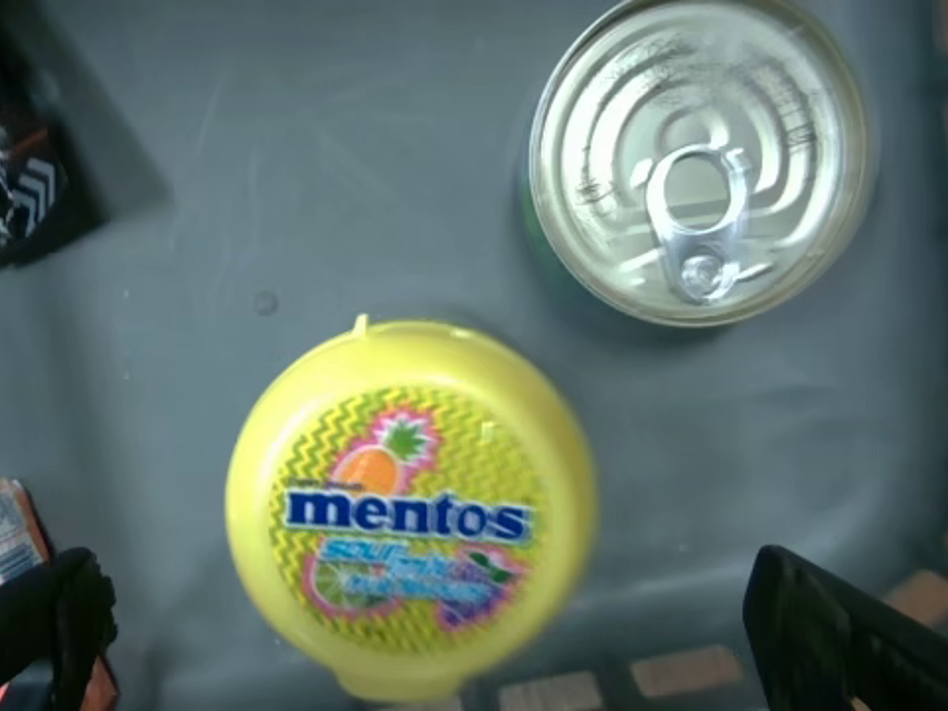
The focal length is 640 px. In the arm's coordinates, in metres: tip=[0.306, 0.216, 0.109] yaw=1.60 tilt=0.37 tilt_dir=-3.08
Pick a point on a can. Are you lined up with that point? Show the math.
Can: pixel (700, 147)
Going straight down, the gripper lands at: (427, 447)
Gap right in the picture ≈ 0.058 m
Gap up in the picture ≈ 0.076 m
Picture right, in the arm's axes = (cos(yaw), sin(yaw)) = (cos(1.60), sin(1.60)) = (-0.029, 1.000)
Picture up, in the arm's axes = (-sin(yaw), cos(yaw)) = (-1.000, -0.029)
Move = gap right × picture right + gap up × picture up = 0.058 × (-0.029, 1.000) + 0.076 × (-1.000, -0.029) = (-0.078, 0.056) m
Target = tip + move = (0.306, 0.216) + (-0.078, 0.056) = (0.228, 0.272) m
Distance to move = √((-0.078)² + 0.056²) = 0.096 m
Lined up (within 0.02 m)? 0.096 ≥ 0.02, so no
